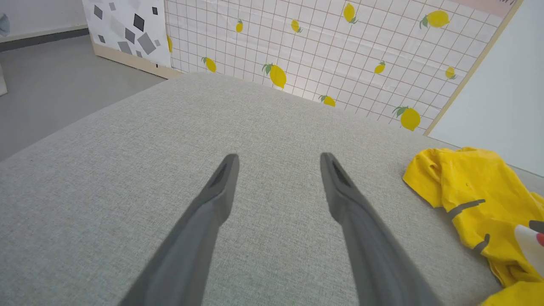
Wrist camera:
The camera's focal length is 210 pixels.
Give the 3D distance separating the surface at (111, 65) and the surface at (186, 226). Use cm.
152.7 centimeters

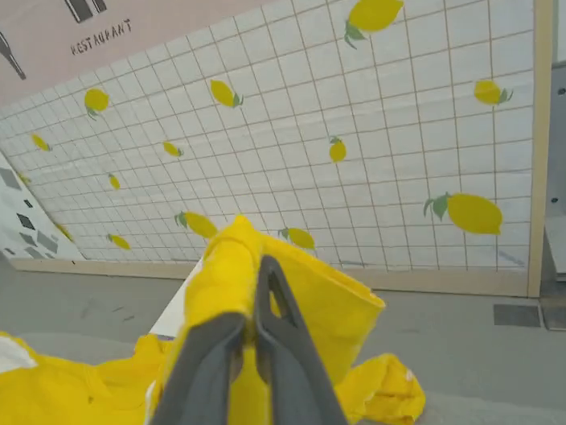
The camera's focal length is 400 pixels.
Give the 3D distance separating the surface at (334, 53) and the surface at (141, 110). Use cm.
41.9 centimeters

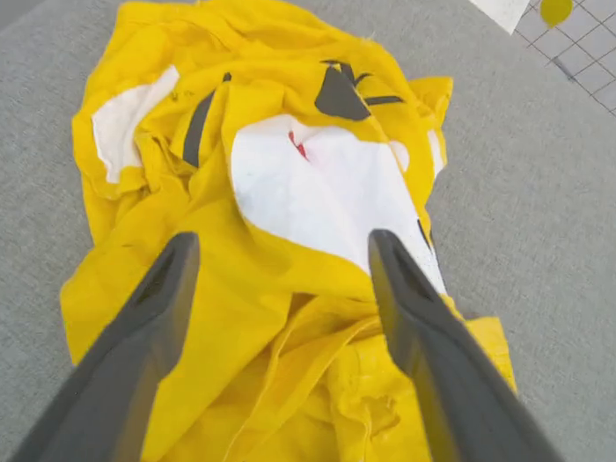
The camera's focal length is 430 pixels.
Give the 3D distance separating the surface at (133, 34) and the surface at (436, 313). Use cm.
19.9 centimeters

